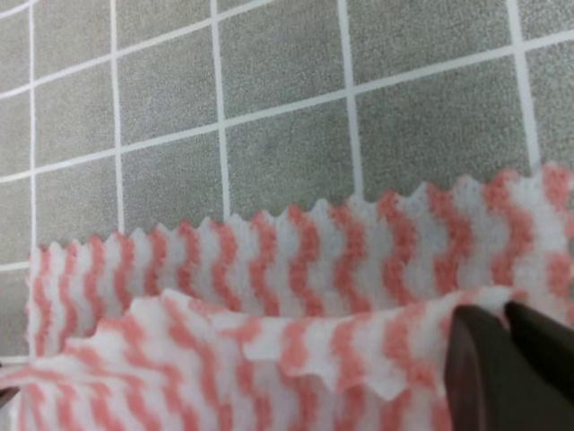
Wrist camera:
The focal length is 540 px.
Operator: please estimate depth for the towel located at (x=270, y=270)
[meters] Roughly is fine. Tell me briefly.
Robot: About 0.17 m from the camera.
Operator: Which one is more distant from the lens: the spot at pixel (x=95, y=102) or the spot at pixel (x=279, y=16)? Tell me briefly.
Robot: Farther: the spot at pixel (x=95, y=102)
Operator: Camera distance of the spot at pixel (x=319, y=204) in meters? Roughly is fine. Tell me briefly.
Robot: 0.17 m.
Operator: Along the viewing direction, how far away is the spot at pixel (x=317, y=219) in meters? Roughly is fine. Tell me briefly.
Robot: 0.17 m.
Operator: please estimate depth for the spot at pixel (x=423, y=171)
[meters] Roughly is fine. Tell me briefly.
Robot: Estimated at 0.15 m.
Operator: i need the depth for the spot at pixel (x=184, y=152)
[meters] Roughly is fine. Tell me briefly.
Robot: Roughly 0.20 m from the viewpoint.
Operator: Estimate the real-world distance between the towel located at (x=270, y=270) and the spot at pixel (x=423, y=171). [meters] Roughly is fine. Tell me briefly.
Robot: Straight line: 0.06 m.
